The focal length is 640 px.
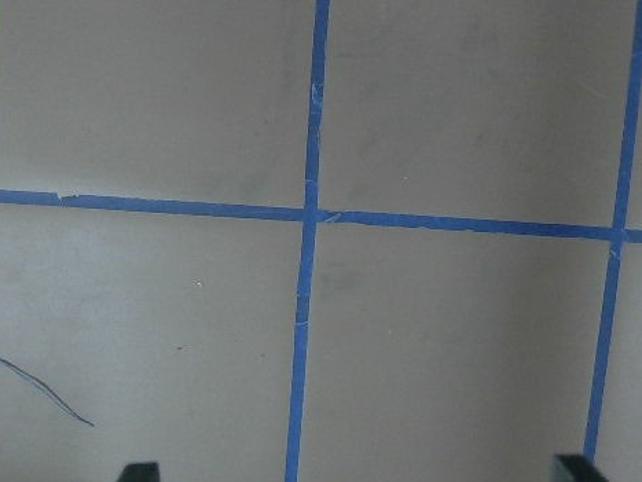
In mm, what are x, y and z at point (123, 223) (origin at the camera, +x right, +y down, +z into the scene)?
(-150, -14, 483)

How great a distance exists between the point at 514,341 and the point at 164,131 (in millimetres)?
315

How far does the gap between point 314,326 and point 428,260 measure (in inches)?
4.02

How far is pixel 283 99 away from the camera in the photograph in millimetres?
477

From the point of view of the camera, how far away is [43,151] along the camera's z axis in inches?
18.65

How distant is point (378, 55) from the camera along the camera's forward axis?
0.476m

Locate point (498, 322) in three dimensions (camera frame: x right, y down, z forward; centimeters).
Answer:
(13.9, 6.3, 50.4)

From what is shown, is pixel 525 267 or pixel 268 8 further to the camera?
pixel 525 267

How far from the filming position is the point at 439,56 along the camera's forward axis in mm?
478

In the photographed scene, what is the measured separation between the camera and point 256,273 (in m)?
0.491

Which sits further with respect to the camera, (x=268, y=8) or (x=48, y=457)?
(x=48, y=457)

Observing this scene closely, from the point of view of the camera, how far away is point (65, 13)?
1.519 feet

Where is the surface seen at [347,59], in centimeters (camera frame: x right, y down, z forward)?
(1.9, -13.5, 47.6)

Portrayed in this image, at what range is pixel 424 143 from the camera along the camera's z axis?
19.11 inches

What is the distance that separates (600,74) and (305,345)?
0.994 ft

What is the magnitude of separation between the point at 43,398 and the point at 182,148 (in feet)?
0.738

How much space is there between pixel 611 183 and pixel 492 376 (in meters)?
0.175

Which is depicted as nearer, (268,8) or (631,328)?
(268,8)

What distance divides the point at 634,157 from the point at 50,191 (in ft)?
1.457

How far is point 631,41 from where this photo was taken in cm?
48.3

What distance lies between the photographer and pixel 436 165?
488 millimetres
